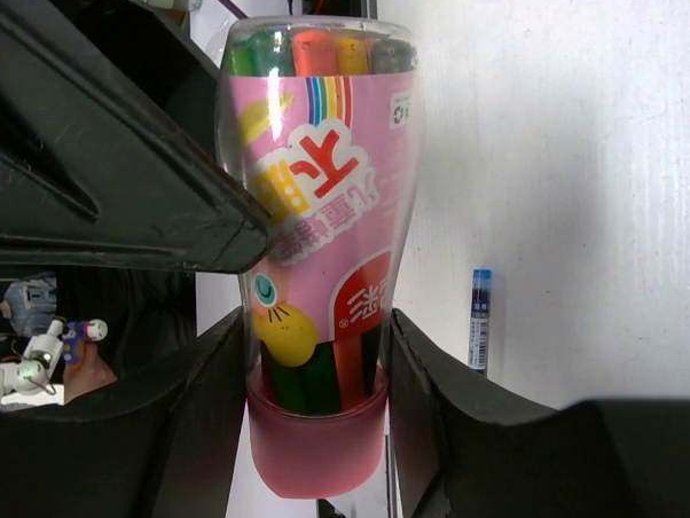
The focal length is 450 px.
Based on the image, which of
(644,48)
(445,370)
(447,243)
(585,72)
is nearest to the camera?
(445,370)

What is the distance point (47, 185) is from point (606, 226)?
212 mm

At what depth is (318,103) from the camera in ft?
0.278

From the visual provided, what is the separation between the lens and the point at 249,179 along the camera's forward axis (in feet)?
0.307

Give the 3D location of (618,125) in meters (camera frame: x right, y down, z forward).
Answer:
(0.121, -0.059, 0.200)

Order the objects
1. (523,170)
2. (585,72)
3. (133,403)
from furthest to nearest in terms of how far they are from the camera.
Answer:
(523,170), (585,72), (133,403)

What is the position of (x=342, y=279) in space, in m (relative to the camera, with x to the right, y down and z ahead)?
(-0.001, 0.005, 0.101)

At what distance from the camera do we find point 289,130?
0.285 ft

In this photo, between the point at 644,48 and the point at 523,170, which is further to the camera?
the point at 523,170

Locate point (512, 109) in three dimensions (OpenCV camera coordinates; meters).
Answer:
(0.092, -0.082, 0.247)

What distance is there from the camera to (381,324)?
11.6 cm

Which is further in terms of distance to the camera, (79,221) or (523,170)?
(523,170)

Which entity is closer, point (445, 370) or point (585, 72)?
point (445, 370)

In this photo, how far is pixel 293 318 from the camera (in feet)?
0.345

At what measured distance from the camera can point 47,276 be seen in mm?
994

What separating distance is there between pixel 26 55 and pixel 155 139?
0.081ft

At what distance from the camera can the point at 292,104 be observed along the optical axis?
85 millimetres

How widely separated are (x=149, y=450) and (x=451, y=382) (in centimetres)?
5.4

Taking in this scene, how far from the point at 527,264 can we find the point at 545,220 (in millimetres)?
24

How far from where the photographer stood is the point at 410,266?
0.321 m

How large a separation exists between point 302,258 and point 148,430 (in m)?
0.047

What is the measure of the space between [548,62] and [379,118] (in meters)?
0.184

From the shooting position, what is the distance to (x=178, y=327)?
1.096 meters
